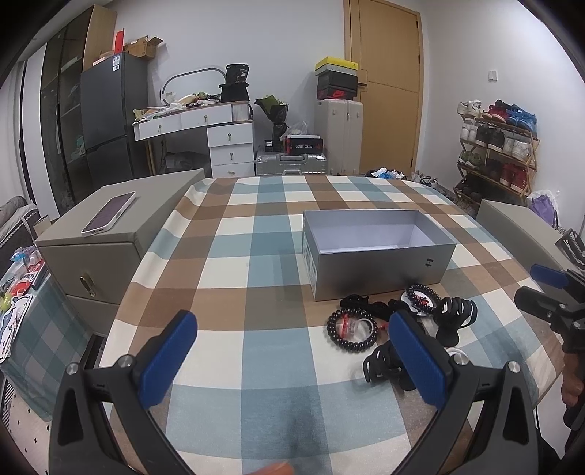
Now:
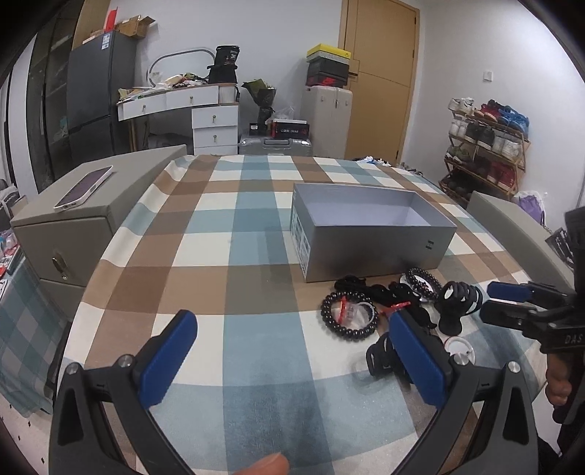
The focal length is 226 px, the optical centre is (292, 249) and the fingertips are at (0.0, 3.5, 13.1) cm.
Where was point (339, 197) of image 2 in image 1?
[346, 221]
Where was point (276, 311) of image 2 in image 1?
[288, 327]
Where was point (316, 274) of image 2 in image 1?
[324, 294]
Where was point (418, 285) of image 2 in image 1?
[418, 300]
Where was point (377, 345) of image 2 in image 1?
[372, 356]
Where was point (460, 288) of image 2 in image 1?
[454, 304]
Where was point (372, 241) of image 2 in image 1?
[373, 263]
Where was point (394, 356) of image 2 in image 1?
[386, 366]
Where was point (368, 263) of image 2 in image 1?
[371, 282]
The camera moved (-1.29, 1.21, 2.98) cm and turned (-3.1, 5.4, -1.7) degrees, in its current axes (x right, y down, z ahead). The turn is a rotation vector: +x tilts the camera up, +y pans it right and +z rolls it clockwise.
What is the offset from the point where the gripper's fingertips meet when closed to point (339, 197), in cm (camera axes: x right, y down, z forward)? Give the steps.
Same point in image 1: (346, 221)
Lens distortion: small
Corrected for the turn = (346, 221) rotated by (3.1, -5.4, 1.7) degrees = (325, 210)
Parallax in x = 325 - 339 = -14 px
Pixels from centre = 325 - 292 = 33 px
Depth = (focal length * move right - pixels from centre * move ahead) / parallax = (226 * (-1.29) - 33 * 2.98) / (-14) = (-291.54 - 98.34) / (-14) = -389.88 / (-14) = 27.8 cm
Right of the camera ~ 6.0 cm
Down from the camera ~ -6.7 cm
Offset = (right, down, depth) - fingertips = (6.0, -6.7, 27.8) - (0.0, 3.5, 13.1) = (6.0, -10.2, 14.7) cm
Would closing now pinch that exact spot? no
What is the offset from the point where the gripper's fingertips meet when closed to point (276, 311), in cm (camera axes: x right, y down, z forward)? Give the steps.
Same point in image 1: (288, 327)
Lens distortion: small
Corrected for the turn = (288, 327) rotated by (3.1, -5.4, 1.7) degrees = (265, 314)
Parallax in x = 265 - 276 = -11 px
Pixels from centre = 265 - 292 = -27 px
Depth = (focal length * move right - pixels from centre * move ahead) / parallax = (226 * (-1.29) - (-27) * 2.98) / (-11) = (-291.54 - (-80.46)) / (-11) = -211.08 / (-11) = 19.2 cm
Right of the camera ~ -1.4 cm
Down from the camera ~ 5.5 cm
Offset = (right, down, depth) - fingertips = (-1.4, 5.5, 19.2) - (0.0, 3.5, 13.1) = (-1.4, 2.0, 6.1) cm
Would closing now pinch that exact spot? no
